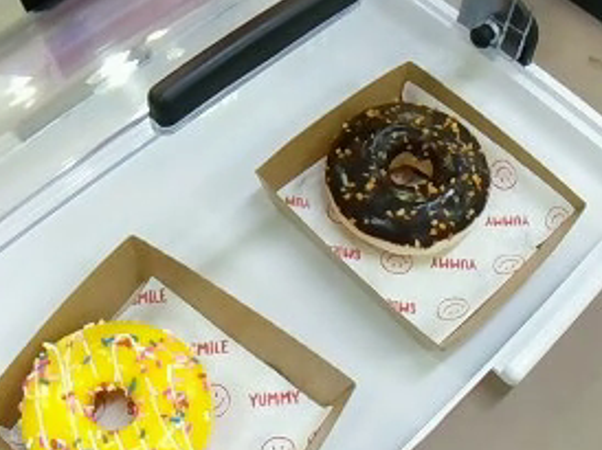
Question: If the camera pans steadily, which direction, right or left, makes the cardboard box at column 137, row 262 drop out of view soonest?
Answer: right

Question: Measuring x from the photo's centre, increasing to the left, is the cardboard box at column 137, row 262's horizontal error positive or negative?
Answer: positive

